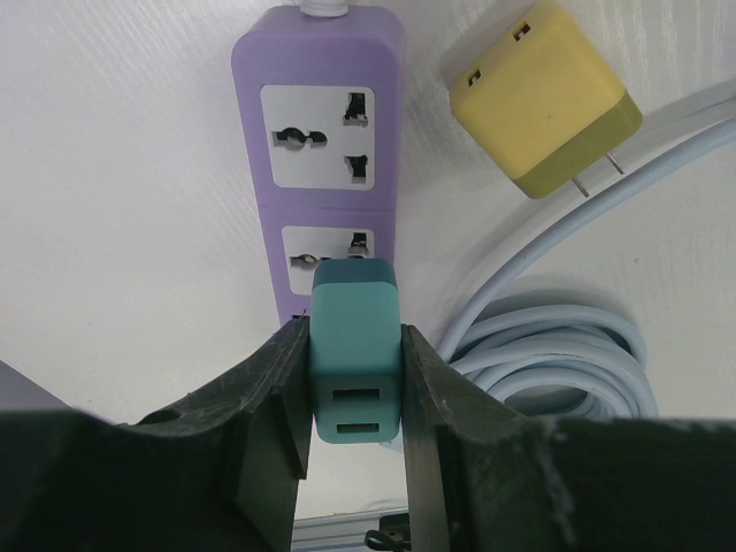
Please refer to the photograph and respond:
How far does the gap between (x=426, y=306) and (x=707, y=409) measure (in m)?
0.190

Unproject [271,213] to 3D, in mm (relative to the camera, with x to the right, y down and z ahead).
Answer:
(-36, -24, 161)

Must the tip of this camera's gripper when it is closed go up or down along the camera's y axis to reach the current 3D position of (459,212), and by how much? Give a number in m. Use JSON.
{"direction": "up", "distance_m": 0.045}

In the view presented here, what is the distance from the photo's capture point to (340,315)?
0.130 m

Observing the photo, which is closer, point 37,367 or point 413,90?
point 413,90

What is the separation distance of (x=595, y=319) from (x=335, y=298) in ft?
0.433

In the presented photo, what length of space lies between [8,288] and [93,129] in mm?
129

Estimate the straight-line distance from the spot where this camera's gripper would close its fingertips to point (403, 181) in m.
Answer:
0.066

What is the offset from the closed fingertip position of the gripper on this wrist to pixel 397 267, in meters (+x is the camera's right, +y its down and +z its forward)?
(0.016, -0.022, 0.060)

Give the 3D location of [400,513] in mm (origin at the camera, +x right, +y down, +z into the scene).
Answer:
(25, 208, 399)

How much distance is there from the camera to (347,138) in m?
0.141

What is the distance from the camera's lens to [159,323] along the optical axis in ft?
0.830

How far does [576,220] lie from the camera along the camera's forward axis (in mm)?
165

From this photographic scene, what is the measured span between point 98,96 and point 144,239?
0.067 metres

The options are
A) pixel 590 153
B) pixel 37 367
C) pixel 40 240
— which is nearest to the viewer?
pixel 590 153

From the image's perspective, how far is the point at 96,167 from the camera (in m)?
0.189

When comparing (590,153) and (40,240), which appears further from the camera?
(40,240)

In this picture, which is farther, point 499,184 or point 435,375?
point 499,184

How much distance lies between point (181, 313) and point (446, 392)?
19.8 cm

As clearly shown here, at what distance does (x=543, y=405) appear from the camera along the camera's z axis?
25.6 centimetres

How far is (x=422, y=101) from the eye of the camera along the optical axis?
15.9cm

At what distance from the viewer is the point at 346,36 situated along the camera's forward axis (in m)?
0.121

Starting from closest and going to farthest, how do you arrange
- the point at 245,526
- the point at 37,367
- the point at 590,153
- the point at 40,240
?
the point at 245,526
the point at 590,153
the point at 40,240
the point at 37,367

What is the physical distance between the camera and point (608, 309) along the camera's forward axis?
0.717 ft

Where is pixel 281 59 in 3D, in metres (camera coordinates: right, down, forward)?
(-0.026, -0.062, 0.126)

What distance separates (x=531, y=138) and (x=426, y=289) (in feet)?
0.311

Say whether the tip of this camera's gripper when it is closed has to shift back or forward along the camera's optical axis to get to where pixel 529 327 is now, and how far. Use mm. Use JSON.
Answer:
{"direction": "forward", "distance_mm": 56}
